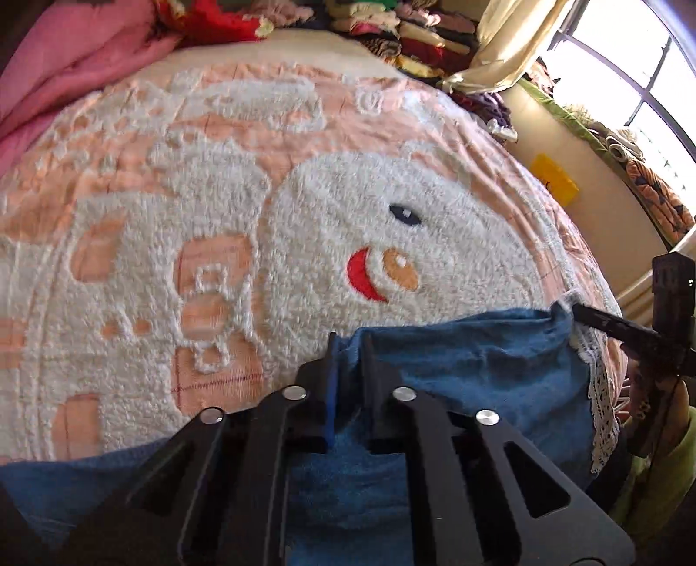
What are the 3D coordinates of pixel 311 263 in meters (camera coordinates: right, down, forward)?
(-0.021, -0.009, 0.161)

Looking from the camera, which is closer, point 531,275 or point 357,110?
point 531,275

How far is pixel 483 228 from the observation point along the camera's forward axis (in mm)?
239

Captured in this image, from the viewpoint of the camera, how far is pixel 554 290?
224 mm

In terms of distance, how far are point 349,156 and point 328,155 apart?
0.022 meters

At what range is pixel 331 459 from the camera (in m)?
0.099

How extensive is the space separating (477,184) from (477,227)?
89 millimetres

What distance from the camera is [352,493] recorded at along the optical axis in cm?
9.1

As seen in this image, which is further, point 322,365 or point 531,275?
point 531,275

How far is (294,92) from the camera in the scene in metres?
0.301

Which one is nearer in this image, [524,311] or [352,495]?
[352,495]

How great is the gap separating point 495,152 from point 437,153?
182 millimetres

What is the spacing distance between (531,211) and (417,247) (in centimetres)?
21.4

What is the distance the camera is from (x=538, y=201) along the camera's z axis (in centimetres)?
32.3

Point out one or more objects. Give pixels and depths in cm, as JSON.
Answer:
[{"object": "blue pants", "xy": [470, 361], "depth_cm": 14.0}]

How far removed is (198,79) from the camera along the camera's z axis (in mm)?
277

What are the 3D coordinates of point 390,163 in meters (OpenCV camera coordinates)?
(0.045, -0.120, 0.260)

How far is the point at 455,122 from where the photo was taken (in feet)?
1.385
